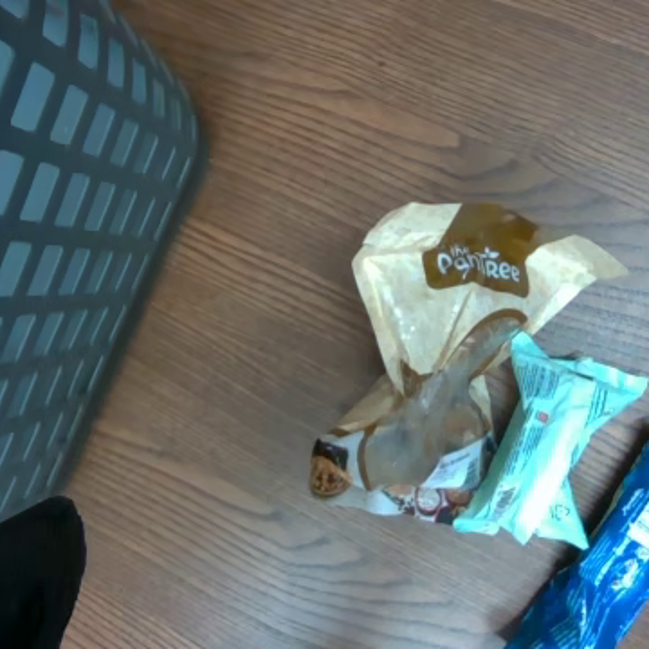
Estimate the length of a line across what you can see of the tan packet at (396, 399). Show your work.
True size ≈ 18.6 cm
Edges: (329, 499), (520, 217)
Size in pixels = √((520 - 329)² + (499 - 217)²) = 341 px
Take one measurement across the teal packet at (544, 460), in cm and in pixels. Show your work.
True size ≈ 11.4 cm
Edges: (517, 540), (581, 358)
Size in pixels = √((581 - 517)² + (540 - 358)²) = 193 px
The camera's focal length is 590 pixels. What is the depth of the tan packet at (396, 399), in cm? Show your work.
Distance from the camera = focal length · true size / size in pixels = 590 · 18.6 / 341 = 32.2 cm
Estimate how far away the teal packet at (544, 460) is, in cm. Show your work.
Distance from the camera = focal length · true size / size in pixels = 590 · 11.4 / 193 = 34.8 cm
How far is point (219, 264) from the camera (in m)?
0.412
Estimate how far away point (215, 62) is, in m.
0.408
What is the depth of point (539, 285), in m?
0.343
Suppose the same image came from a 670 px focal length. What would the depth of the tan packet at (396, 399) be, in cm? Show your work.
Distance from the camera = focal length · true size / size in pixels = 670 · 18.6 / 341 = 36.5 cm
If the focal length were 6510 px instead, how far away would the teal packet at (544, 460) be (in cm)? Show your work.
Distance from the camera = focal length · true size / size in pixels = 6510 · 11.4 / 193 = 384.5 cm
